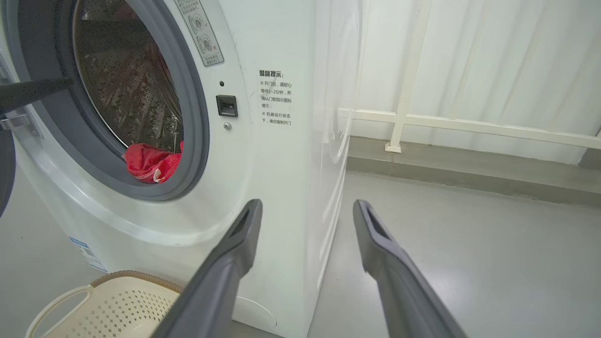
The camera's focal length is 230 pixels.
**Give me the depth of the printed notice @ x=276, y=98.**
21.0 cm

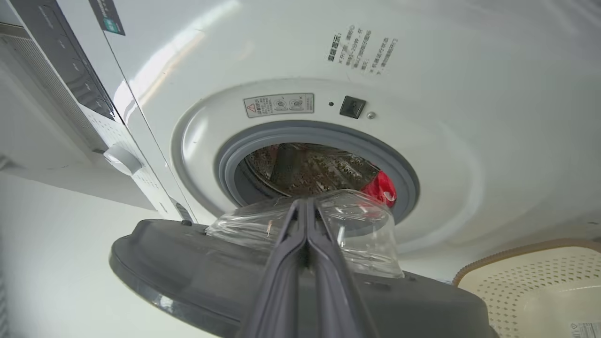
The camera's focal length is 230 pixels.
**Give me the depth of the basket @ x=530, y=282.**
41.2 cm

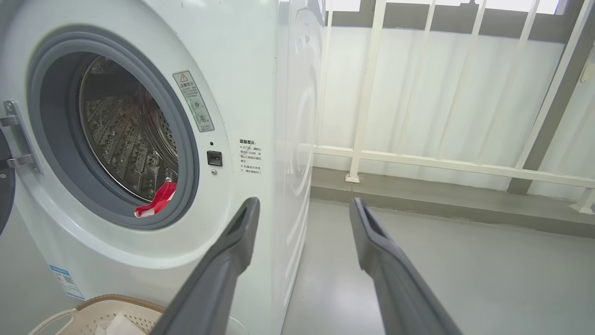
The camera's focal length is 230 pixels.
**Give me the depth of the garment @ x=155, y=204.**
44.7 cm

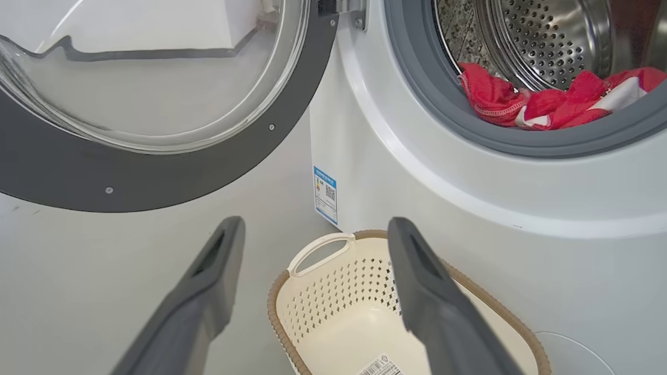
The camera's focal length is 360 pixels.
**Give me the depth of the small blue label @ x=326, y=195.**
71.8 cm

